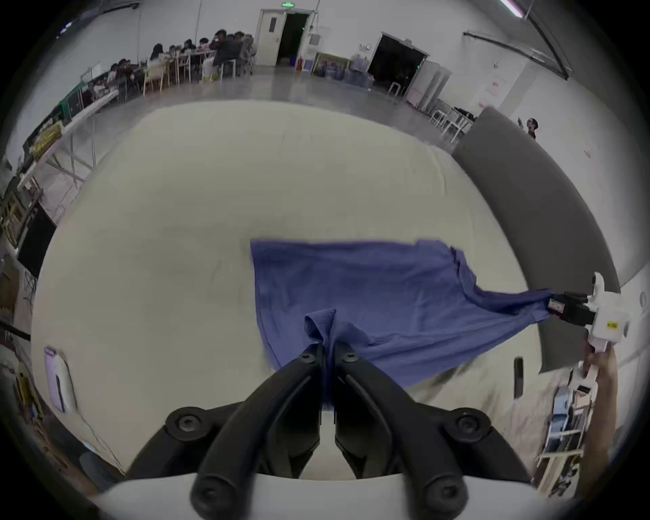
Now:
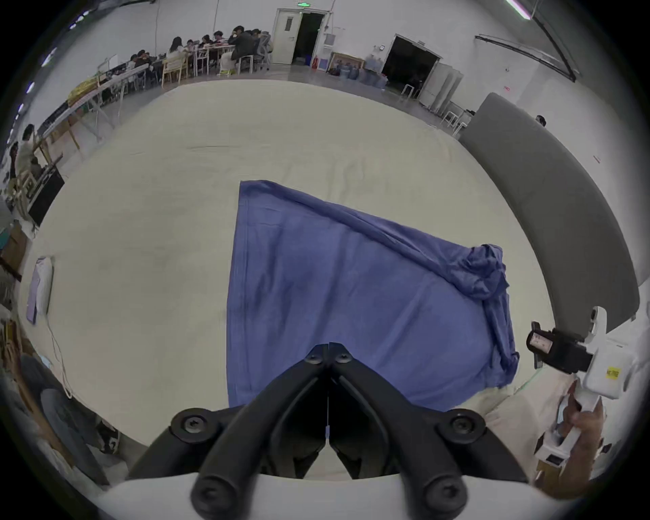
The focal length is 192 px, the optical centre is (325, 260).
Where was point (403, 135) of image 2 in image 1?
[394, 168]
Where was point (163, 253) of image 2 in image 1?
[172, 364]
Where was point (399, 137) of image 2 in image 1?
[390, 174]
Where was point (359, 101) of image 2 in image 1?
[347, 123]
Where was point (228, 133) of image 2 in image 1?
[205, 200]
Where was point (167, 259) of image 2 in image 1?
[178, 370]
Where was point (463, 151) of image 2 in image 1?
[457, 169]
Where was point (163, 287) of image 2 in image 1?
[182, 394]
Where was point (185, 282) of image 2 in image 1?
[199, 391]
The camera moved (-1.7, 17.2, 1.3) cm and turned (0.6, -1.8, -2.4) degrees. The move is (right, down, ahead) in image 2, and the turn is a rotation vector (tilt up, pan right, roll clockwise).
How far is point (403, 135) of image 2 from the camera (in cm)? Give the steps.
Same point in image 1: (394, 168)
Lens distortion: too large to triangulate
Depth by eye ~ 62.8 cm
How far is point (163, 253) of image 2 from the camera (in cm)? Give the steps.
Same point in image 1: (172, 364)
Lens distortion: too large to triangulate
Depth by eye ~ 21.2 cm
